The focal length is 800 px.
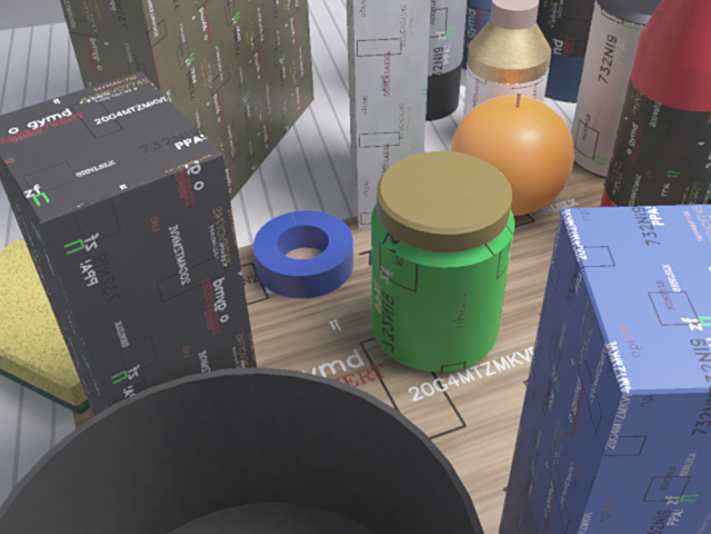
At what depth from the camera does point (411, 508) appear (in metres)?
0.326

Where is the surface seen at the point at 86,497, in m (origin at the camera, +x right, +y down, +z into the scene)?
(-0.106, 0.091, 0.316)

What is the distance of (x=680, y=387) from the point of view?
0.614 feet

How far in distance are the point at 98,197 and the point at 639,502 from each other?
7.32 inches

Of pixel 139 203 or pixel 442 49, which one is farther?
pixel 442 49

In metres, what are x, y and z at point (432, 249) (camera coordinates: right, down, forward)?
(0.036, -0.008, 0.377)

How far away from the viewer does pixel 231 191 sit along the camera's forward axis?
0.552m

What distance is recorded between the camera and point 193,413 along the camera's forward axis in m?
0.328

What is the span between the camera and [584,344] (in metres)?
0.217

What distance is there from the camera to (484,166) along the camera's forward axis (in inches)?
15.92

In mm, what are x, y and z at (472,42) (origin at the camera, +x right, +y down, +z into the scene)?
(80, -153, 546)

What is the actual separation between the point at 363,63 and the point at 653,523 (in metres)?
0.299

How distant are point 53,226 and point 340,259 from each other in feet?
0.798

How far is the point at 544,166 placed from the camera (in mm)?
489

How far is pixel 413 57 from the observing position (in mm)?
446

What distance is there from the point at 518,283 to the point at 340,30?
0.359m

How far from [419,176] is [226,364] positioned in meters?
0.137

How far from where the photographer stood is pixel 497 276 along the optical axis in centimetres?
39.9

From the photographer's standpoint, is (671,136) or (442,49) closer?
(671,136)

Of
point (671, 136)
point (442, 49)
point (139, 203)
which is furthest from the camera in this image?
point (442, 49)

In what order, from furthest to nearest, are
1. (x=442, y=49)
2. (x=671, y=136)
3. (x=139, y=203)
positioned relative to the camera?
(x=442, y=49) → (x=671, y=136) → (x=139, y=203)

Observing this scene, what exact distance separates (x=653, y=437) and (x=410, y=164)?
9.19 inches
